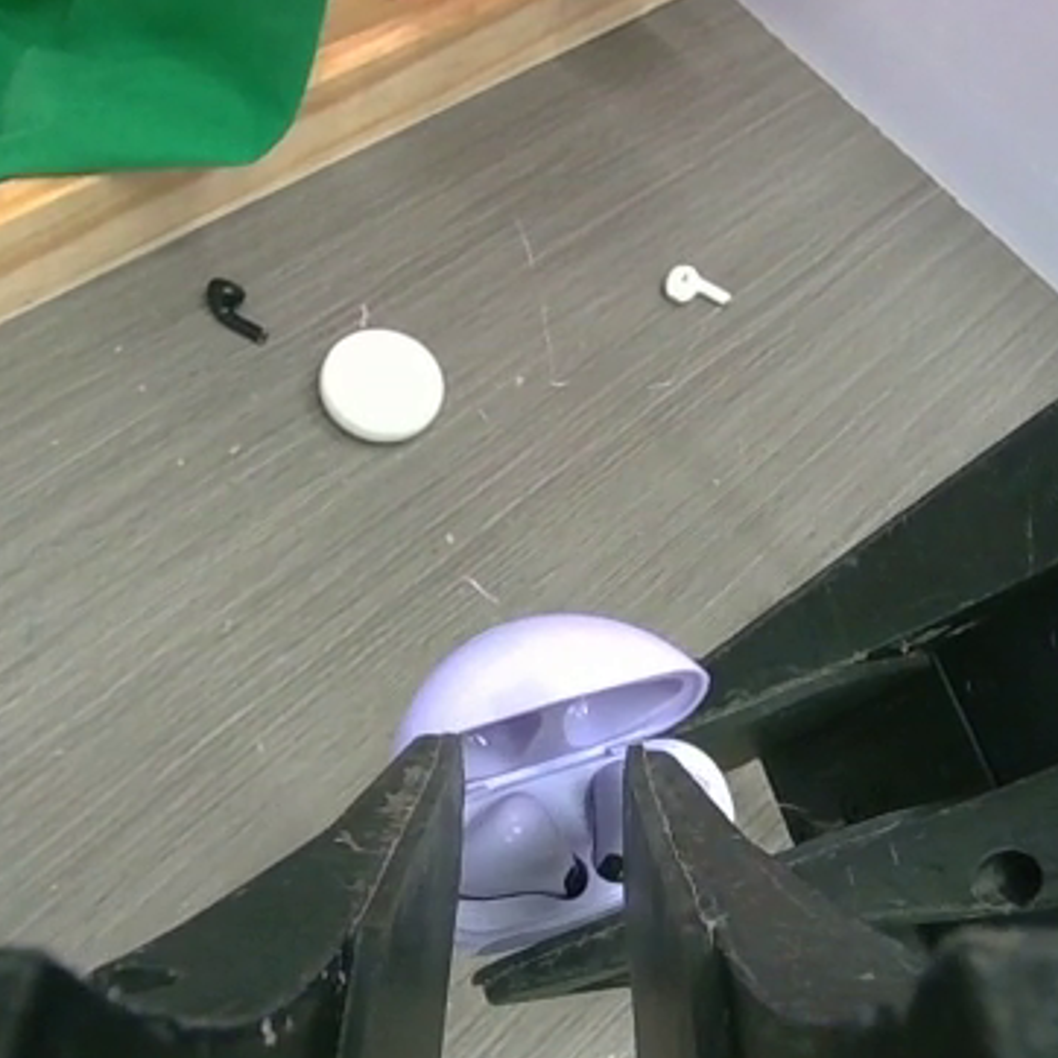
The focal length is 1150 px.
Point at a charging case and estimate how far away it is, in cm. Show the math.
Location: (547, 694)
Opposite edges: (523, 620), (614, 910)
Apparent size = sqrt((614 - 523)**2 + (910 - 620)**2) = 304 px
Actual size ~ 4.2 cm
Distance = focal length * actual size / apparent size = 1150 * 4.2 / 304 = 15.9 cm
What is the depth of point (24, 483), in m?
0.420
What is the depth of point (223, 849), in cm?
38.4
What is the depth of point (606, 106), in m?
0.583
